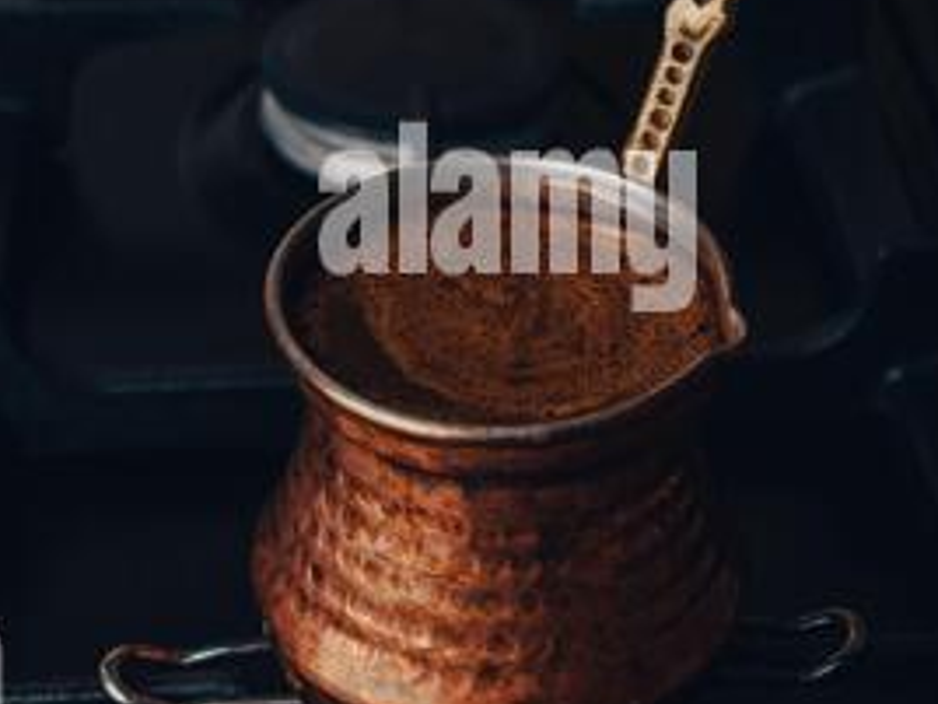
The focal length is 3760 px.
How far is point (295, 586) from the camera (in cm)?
67.6
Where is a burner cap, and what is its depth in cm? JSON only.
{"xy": [411, 61], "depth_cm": 88.4}
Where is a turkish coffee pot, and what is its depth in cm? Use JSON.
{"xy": [558, 509], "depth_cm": 64.8}
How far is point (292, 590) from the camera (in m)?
0.68
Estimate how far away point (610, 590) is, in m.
0.66
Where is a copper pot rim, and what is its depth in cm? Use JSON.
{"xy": [488, 429], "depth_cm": 62.9}
